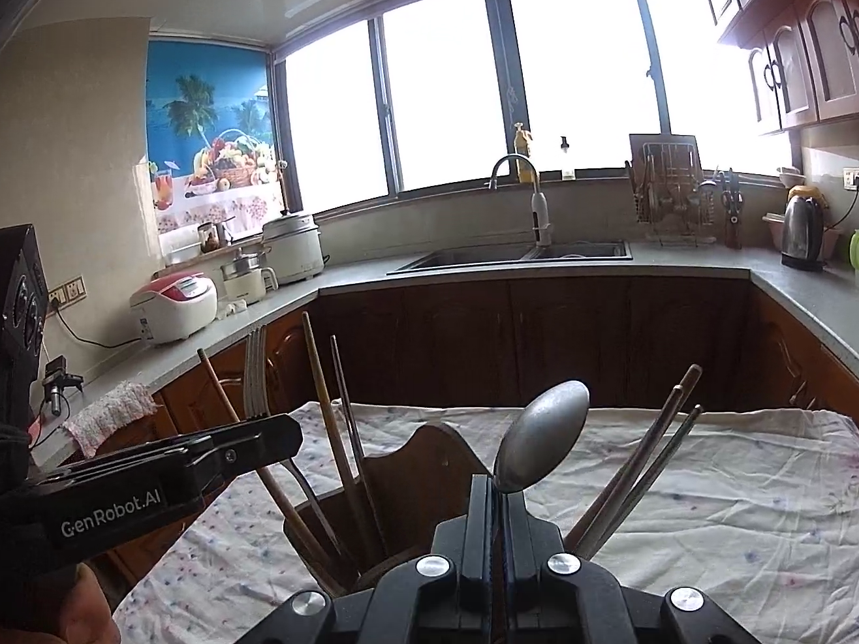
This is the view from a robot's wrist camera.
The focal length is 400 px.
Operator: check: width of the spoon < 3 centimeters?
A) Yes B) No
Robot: A
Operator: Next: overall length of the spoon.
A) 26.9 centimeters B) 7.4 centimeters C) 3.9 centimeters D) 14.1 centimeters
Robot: C
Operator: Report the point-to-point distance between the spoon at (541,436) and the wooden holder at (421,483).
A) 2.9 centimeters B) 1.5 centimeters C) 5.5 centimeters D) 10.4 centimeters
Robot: D
